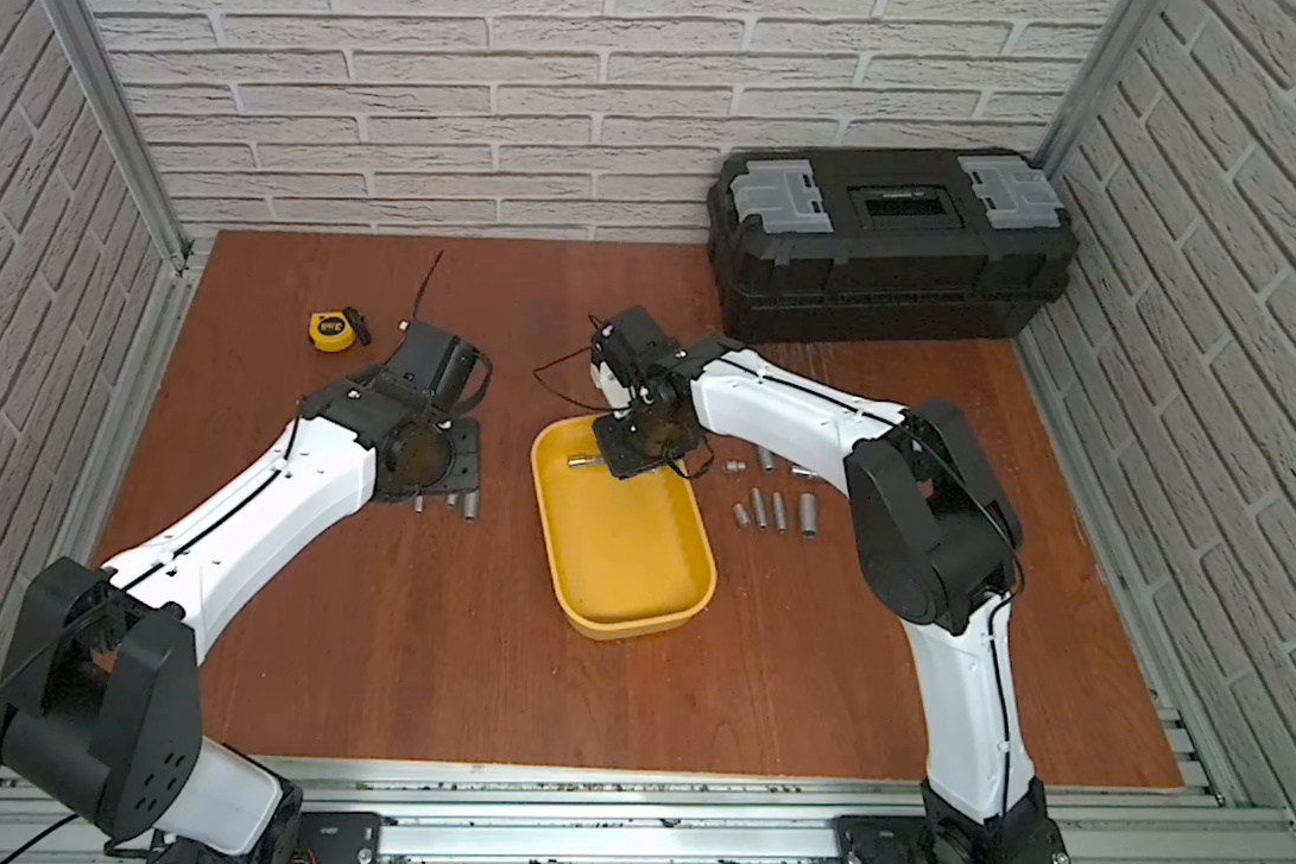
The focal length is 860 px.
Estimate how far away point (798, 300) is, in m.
1.031
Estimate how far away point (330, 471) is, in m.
0.559
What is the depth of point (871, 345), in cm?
112.7
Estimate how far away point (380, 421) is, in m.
0.605
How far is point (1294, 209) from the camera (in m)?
0.773
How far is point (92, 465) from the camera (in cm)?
106.2
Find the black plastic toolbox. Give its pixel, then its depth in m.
(805, 244), 1.007 m
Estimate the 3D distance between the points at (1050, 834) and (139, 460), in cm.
101.4
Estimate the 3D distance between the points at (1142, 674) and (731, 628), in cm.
41.4
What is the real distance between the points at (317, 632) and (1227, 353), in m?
0.954
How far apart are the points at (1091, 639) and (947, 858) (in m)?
0.346
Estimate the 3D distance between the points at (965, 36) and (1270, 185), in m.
0.353
